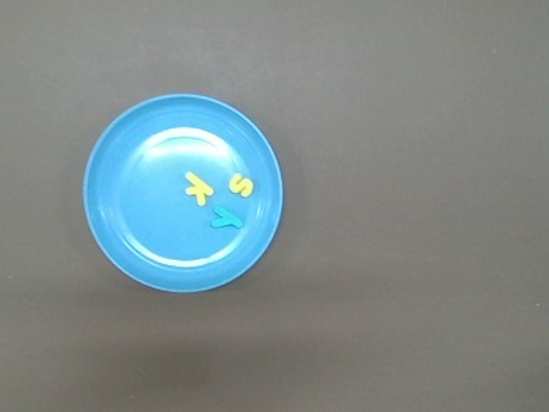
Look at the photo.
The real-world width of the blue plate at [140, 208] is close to 19.9 centimeters.
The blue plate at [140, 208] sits 55.5 centimeters from the camera.
